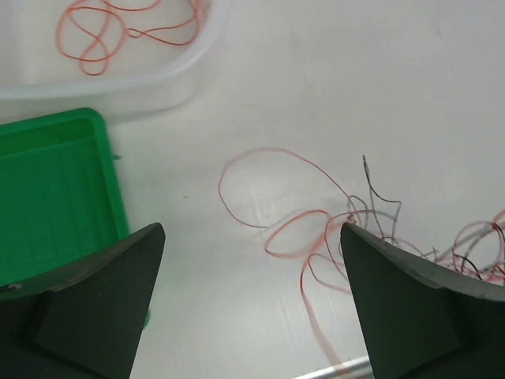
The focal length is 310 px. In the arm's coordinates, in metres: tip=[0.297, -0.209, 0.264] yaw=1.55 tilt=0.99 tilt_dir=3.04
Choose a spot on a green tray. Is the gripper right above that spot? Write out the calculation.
Green tray: at (61, 211)
Spot straight below the gripper: (218, 227)
Error right in the image ≈ -0.189 m
Error up in the image ≈ 0.019 m
Image right, in the arm's axes = (cos(yaw), sin(yaw)) = (cos(1.55), sin(1.55)) = (0.021, 1.000)
Image up, in the arm's axes = (-sin(yaw), cos(yaw)) = (-1.000, 0.021)
Move = error right · image right + error up · image up = -0.189 · (0.021, 1.000) + 0.019 · (-1.000, 0.021) = (-0.023, -0.189) m
Target = tip + move = (0.297, -0.209) + (-0.023, -0.189) = (0.274, -0.398) m
Distance to move = √((-0.023)² + (-0.189)²) = 0.190 m
Lined up (within 0.02 m)? 0.190 ≥ 0.02, so no
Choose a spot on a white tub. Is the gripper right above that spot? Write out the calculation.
White tub: at (116, 92)
Spot straight below the gripper: (218, 227)
Error right in the image ≈ -0.094 m
Error up in the image ≈ 0.115 m
Image right, in the arm's axes = (cos(yaw), sin(yaw)) = (cos(1.55), sin(1.55)) = (0.021, 1.000)
Image up, in the arm's axes = (-sin(yaw), cos(yaw)) = (-1.000, 0.021)
Move = error right · image right + error up · image up = -0.094 · (0.021, 1.000) + 0.115 · (-1.000, 0.021) = (-0.117, -0.092) m
Target = tip + move = (0.297, -0.209) + (-0.117, -0.092) = (0.180, -0.301) m
Distance to move = √((-0.117)² + (-0.092)²) = 0.149 m
Lined up (within 0.02 m)? 0.149 ≥ 0.02, so no
